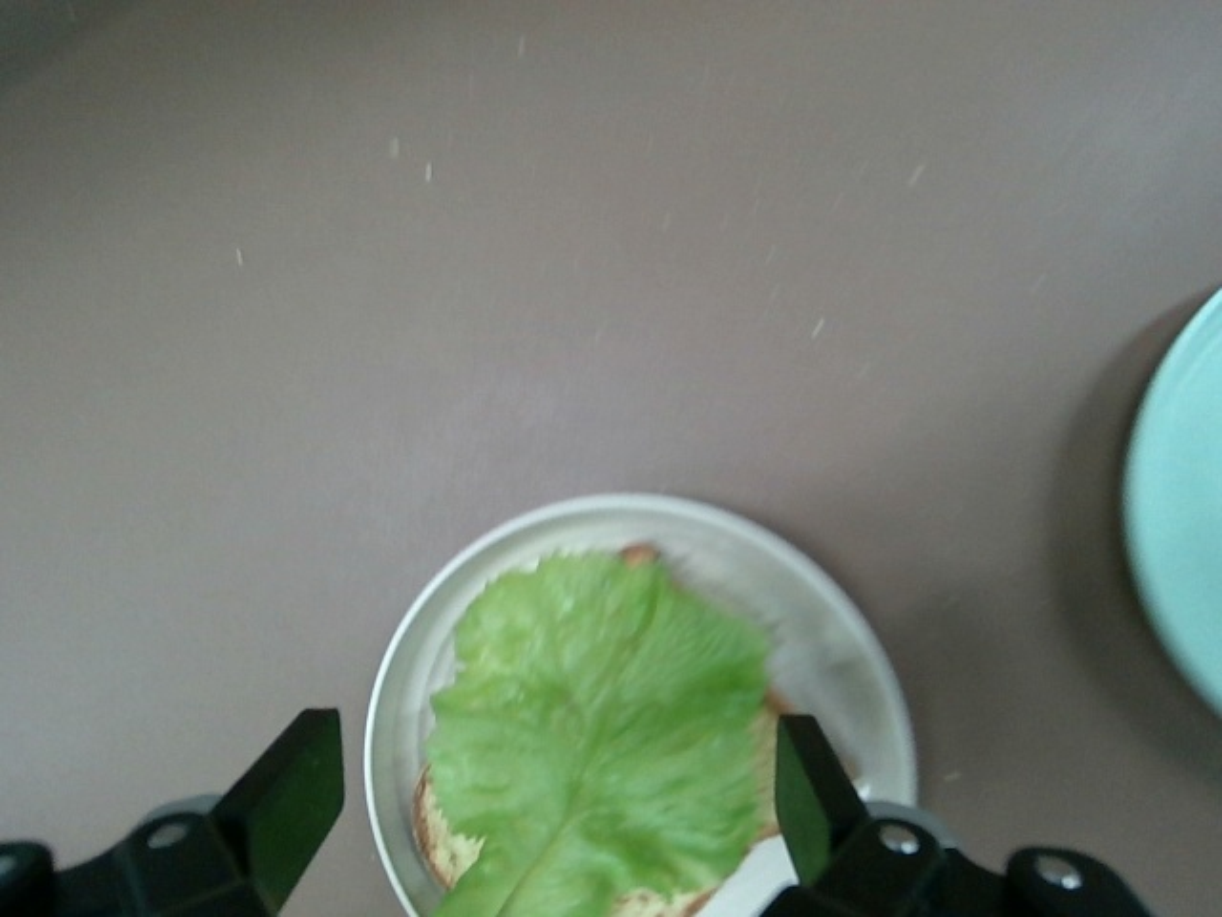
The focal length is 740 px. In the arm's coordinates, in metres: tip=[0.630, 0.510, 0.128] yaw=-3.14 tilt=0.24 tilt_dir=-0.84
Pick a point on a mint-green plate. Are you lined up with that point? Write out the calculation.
Mint-green plate: at (1182, 516)
Where the gripper would land: (626, 648)
Offset right in the image ≈ 0.190 m
Offset up in the image ≈ 0.044 m
Image right, in the arm's axes = (cos(yaw), sin(yaw)) = (cos(-3.14), sin(-3.14)) = (-1.000, -0.002)
Image up, in the arm's axes = (-sin(yaw), cos(yaw)) = (0.002, -1.000)
Move = offset right · image right + offset up · image up = 0.190 · (-1.000, -0.002) + 0.044 · (0.002, -1.000) = (-0.190, -0.044) m
Target = tip + move = (0.630, 0.510) + (-0.190, -0.044) = (0.440, 0.466) m
Length of the move = √((-0.190)² + (-0.044)²) = 0.195 m
Lined up (within 0.02 m)? 0.195 ≥ 0.02, so no
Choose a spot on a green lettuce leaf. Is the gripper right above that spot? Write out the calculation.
Green lettuce leaf: at (602, 717)
Where the gripper would land: (626, 648)
Offset right in the image ≈ -0.009 m
Offset up in the image ≈ -0.024 m
Image right, in the arm's axes = (cos(yaw), sin(yaw)) = (cos(-3.14), sin(-3.14)) = (-1.000, -0.002)
Image up, in the arm's axes = (-sin(yaw), cos(yaw)) = (0.002, -1.000)
Move = offset right · image right + offset up · image up = -0.009 · (-1.000, -0.002) + (-0.024) · (0.002, -1.000) = (0.009, 0.024) m
Target = tip + move = (0.630, 0.510) + (0.009, 0.024) = (0.639, 0.534) m
Length of the move = √(0.009² + 0.024²) = 0.026 m
Lined up (within 0.02 m)? 0.026 ≥ 0.02, so no
